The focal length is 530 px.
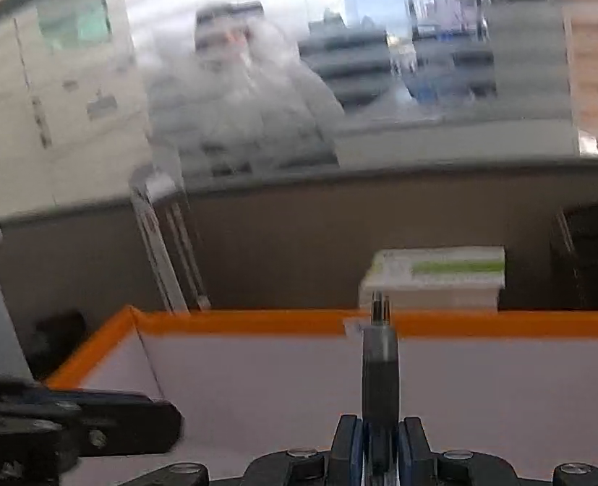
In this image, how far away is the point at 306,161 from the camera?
1.294 feet

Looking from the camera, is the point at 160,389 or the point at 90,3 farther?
the point at 90,3

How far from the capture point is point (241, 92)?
0.390m

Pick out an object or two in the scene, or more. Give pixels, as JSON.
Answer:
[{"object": "dark pen", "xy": [378, 357]}]

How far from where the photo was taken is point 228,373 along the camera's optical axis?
0.287 metres

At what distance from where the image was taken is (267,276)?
0.433 meters

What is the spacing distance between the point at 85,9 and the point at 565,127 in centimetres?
38.5

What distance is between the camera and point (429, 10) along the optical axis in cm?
32.2

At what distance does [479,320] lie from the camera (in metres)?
0.222

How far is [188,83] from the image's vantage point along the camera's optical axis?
402 mm

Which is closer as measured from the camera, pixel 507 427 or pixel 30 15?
pixel 507 427

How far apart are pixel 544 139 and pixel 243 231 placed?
9.21 inches

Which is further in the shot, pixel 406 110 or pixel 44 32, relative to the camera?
pixel 44 32

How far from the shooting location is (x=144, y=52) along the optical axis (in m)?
0.404

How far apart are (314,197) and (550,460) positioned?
24.0 cm

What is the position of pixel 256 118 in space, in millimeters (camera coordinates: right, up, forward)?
(-33, 92, 395)

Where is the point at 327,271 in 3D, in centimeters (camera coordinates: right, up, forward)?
(2.2, -2.2, 41.1)

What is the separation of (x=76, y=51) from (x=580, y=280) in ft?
1.400
